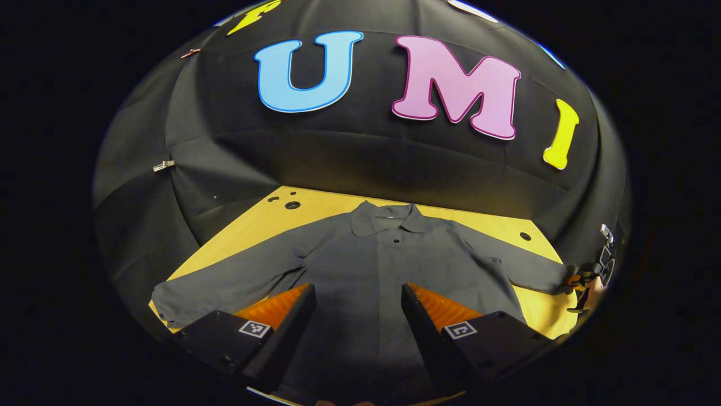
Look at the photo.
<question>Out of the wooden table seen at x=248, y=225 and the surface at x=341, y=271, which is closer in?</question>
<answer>The surface at x=341, y=271</answer>
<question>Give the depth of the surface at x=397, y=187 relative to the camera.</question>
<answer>566 mm</answer>
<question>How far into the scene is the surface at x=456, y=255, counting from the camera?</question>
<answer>360 mm</answer>
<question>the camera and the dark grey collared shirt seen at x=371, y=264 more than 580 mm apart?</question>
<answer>No</answer>
